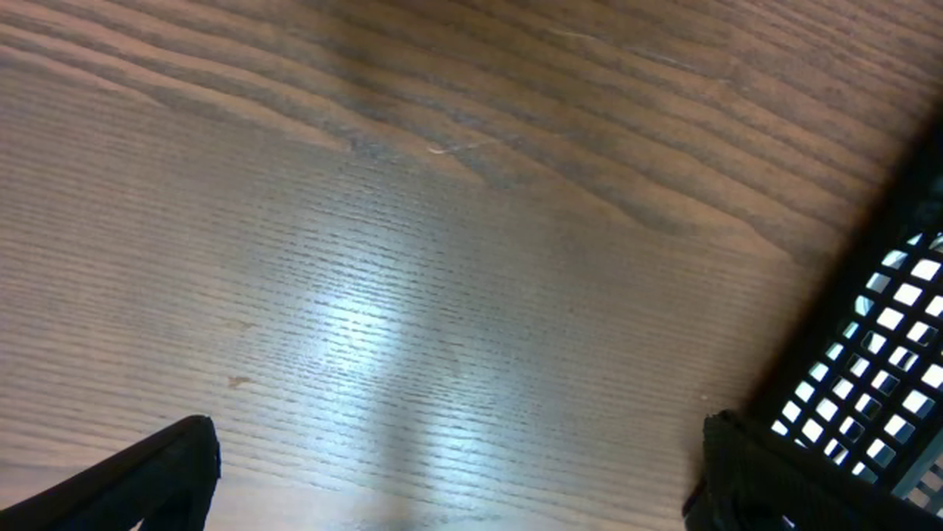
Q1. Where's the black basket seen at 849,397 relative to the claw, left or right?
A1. The black basket seen at 849,397? right.

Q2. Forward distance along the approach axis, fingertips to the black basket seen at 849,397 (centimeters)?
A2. 9.7 cm from the fingertips.

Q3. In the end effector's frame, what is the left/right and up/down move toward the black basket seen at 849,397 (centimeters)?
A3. Move the gripper 17.0 cm right and 7.6 cm down.

